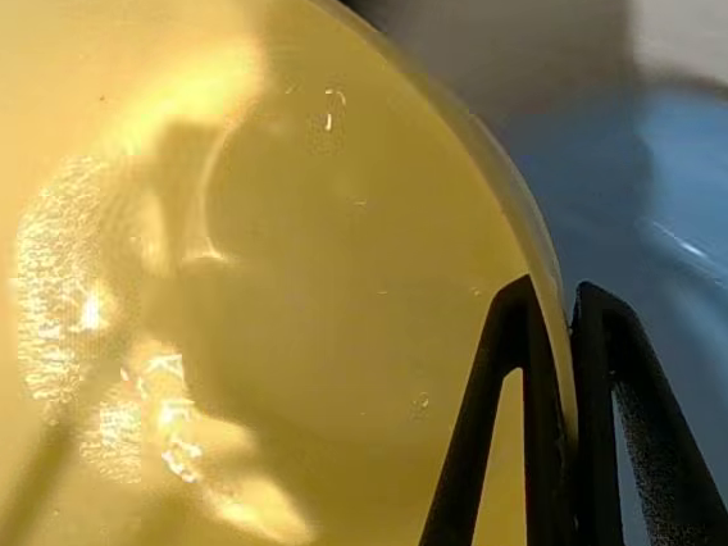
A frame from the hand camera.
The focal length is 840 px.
1. Estimate the camera's range to the spot at column 647, row 195. Report lengths in centimetres. Roughly is fine. Number only.
26
2. How far off is the spot at column 559, row 17 from whoever took this picture (centimetres)? Roughly is fine. Number only.
26
3. The spot at column 674, row 290 is less than 10 cm from camera, true? Yes or no?
no
